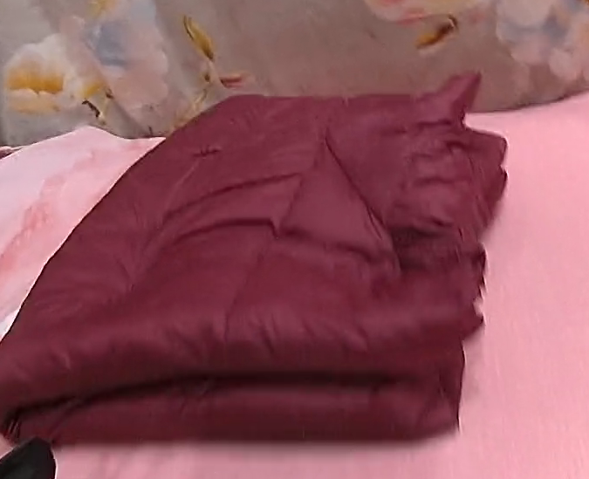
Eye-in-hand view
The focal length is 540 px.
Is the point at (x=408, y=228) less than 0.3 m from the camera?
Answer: yep
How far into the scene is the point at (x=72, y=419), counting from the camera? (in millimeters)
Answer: Maybe 232 mm.
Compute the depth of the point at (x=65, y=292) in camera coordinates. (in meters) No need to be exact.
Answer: Approximately 0.26 m.
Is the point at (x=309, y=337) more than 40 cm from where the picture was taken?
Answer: nope
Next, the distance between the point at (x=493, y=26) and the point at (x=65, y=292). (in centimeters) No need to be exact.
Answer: They're about 53 cm apart.
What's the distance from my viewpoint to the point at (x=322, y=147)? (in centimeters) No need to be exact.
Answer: That's 29 cm.
